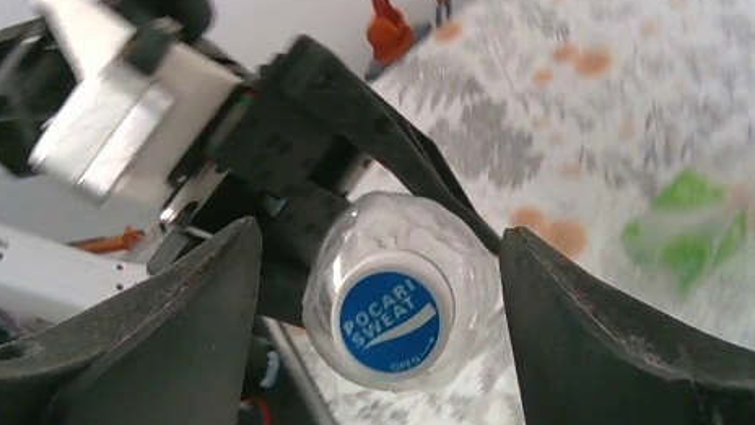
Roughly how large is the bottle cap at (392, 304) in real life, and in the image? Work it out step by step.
Physical size ≈ 3.0 cm
Opposite edges: (392, 251), (392, 378)
Apparent size = 378 - 251 = 127 px
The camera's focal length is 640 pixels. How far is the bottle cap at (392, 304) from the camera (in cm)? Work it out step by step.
Distance from the camera = focal length × physical size / apparent size = 640 × 3.0 / 127 = 15.1 cm
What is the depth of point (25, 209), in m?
0.757
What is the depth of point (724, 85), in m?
0.595
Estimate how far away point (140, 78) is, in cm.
19.7
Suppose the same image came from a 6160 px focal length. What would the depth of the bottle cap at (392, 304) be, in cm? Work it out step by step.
Distance from the camera = focal length × physical size / apparent size = 6160 × 3.0 / 127 = 145.5 cm
